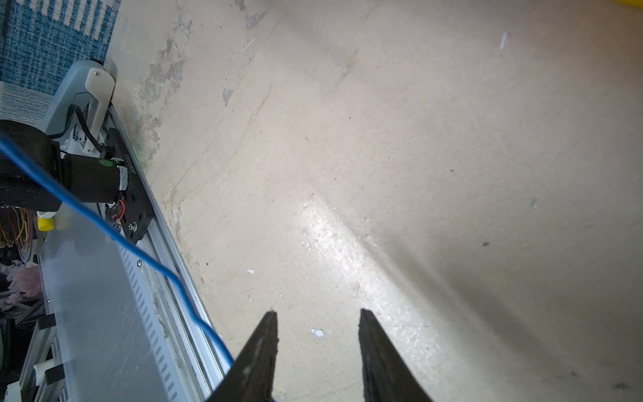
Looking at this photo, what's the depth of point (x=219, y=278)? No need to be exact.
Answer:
Roughly 23 cm.
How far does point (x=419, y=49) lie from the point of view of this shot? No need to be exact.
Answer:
Roughly 14 cm.
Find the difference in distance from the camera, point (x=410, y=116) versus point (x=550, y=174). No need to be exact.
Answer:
Roughly 3 cm.
